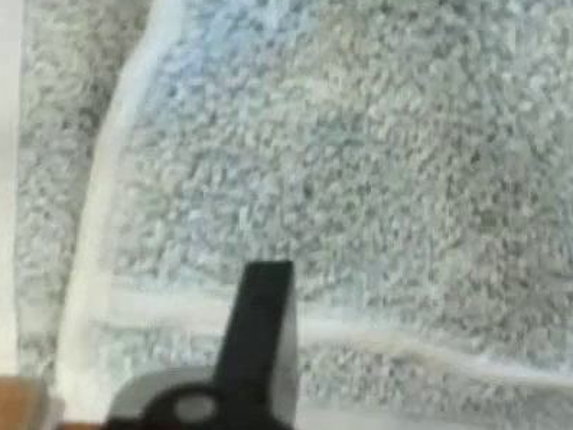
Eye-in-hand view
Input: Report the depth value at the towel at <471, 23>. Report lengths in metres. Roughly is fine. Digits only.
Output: 0.20
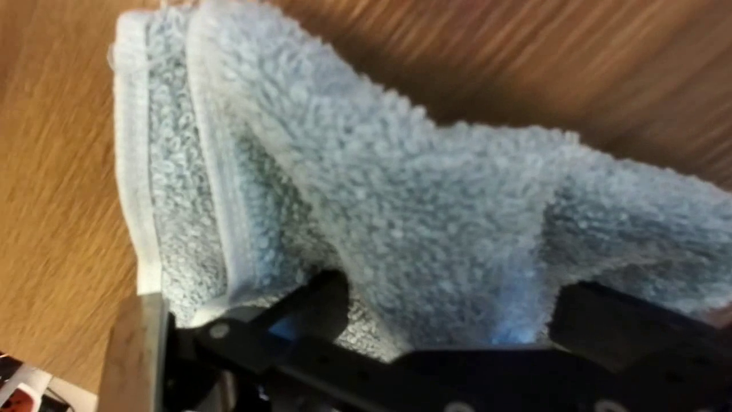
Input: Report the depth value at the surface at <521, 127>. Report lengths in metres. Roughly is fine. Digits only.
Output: 0.11
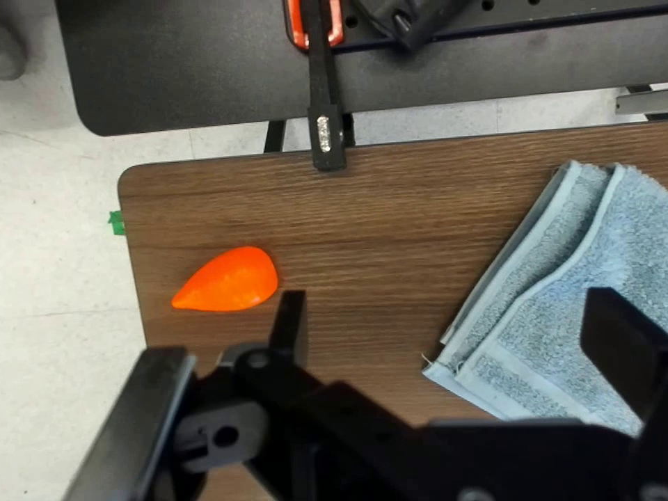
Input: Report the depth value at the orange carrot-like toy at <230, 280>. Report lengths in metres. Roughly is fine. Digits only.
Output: 0.34
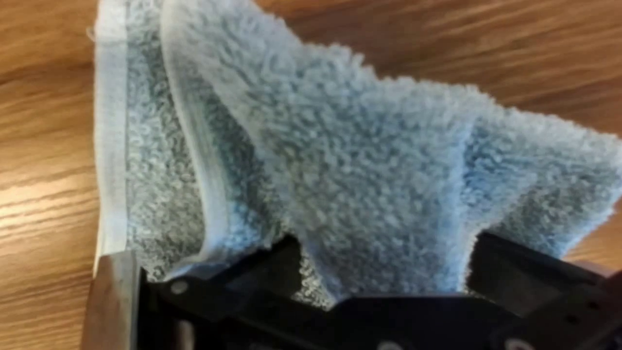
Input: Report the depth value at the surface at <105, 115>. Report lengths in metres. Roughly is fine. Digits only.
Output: 0.11
